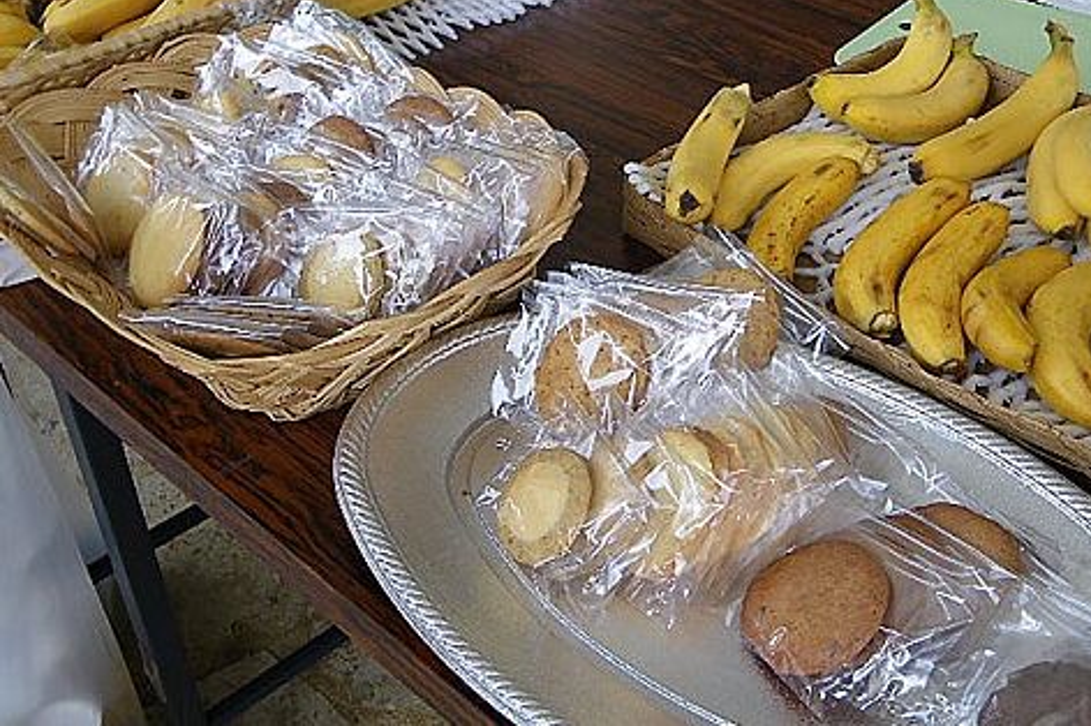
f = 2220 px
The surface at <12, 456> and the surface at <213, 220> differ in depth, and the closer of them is the surface at <213, 220>.
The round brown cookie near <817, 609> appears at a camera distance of 1.2 meters.
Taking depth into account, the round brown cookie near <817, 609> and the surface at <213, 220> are 0.4 meters apart.
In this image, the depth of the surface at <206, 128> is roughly 1.4 meters.
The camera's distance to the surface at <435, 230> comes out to 1.3 meters.
